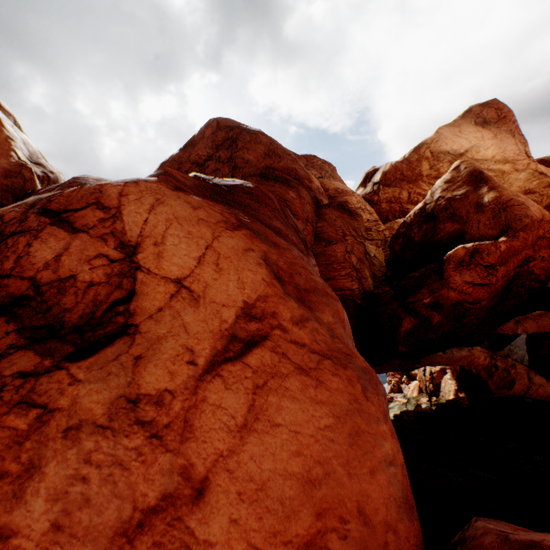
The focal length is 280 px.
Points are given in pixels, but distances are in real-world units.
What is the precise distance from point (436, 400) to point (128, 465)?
5143 cm

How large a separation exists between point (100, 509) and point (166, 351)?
2779mm

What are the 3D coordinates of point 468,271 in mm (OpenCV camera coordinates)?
(11969, -186, 16984)

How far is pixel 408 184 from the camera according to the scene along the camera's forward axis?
34031 millimetres

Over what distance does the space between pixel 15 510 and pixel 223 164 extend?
26.1m

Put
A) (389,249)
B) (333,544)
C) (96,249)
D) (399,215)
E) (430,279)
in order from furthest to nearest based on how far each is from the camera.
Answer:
1. (399,215)
2. (389,249)
3. (430,279)
4. (96,249)
5. (333,544)

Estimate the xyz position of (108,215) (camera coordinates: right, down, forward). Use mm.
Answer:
(-4923, -1768, 8141)

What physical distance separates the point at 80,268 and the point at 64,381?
10.4 ft

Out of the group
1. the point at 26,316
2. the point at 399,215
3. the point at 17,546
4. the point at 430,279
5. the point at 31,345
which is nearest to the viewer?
the point at 17,546

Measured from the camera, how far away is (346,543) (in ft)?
18.8

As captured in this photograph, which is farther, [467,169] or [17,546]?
[467,169]

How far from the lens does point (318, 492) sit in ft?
19.2

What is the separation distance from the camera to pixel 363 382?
828cm

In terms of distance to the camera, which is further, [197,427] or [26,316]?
[26,316]

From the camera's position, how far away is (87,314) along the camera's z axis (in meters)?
6.82

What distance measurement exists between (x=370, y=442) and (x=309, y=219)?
18.5 m

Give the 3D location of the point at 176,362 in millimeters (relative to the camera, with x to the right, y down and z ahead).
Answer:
(-2199, 1949, 6145)

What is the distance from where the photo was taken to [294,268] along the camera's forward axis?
982 cm

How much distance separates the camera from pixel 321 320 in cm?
929

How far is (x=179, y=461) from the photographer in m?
4.97

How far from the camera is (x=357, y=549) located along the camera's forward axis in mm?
5781

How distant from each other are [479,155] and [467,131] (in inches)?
145
